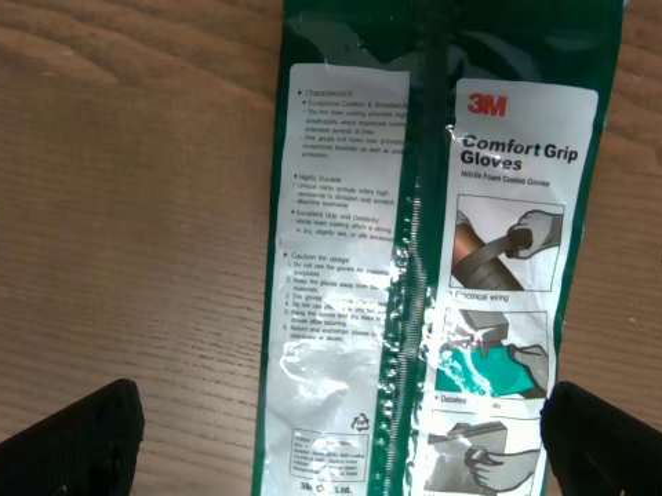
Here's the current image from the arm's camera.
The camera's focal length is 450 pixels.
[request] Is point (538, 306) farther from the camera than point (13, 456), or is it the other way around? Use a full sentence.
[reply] Of point (538, 306) and point (13, 456), the more remote from the camera is point (538, 306).
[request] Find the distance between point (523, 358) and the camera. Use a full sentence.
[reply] Judging by eye, point (523, 358) is 19cm from the camera.
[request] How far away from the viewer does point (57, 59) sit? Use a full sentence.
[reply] The camera sees point (57, 59) at a depth of 20cm.
